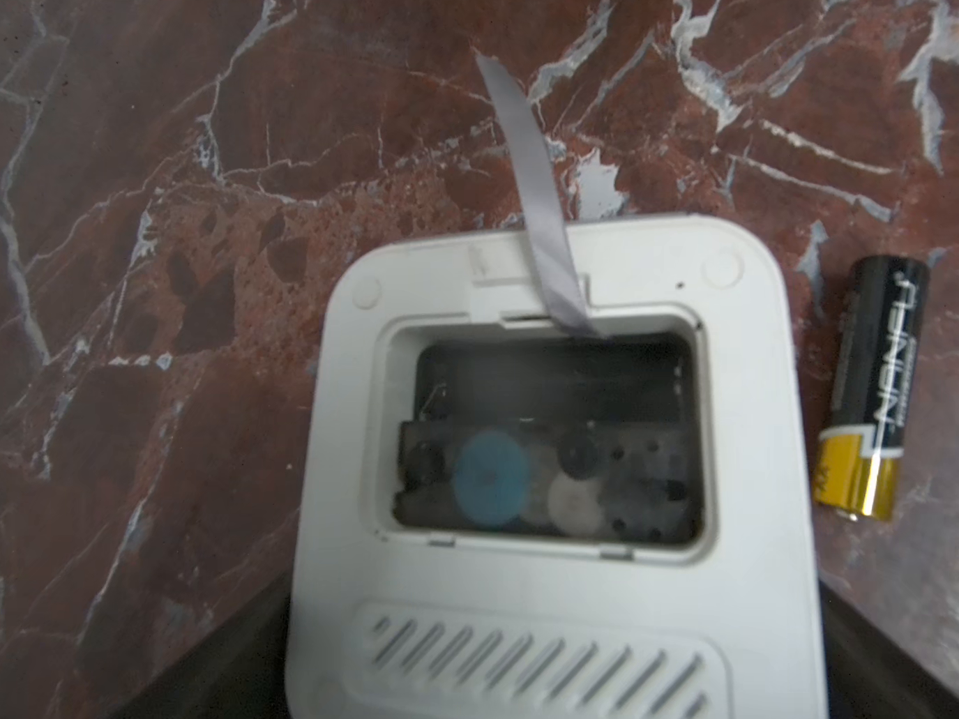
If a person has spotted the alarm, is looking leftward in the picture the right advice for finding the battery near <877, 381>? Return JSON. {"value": "no"}
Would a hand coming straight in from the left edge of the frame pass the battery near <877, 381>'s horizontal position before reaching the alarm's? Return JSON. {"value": "no"}
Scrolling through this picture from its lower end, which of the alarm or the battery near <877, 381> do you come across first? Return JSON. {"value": "the alarm"}
